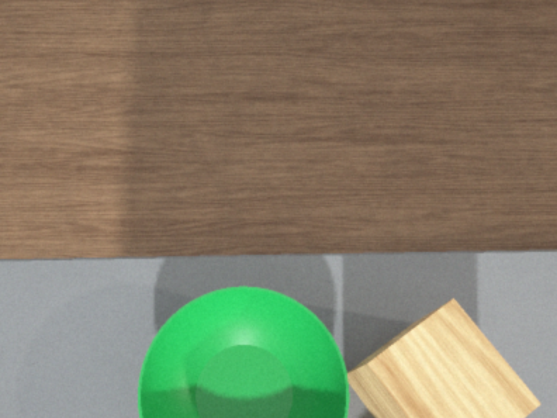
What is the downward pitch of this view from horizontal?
69°
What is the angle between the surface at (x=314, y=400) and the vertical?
44°
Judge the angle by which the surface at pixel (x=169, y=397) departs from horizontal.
48°
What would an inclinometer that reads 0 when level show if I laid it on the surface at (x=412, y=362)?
0°
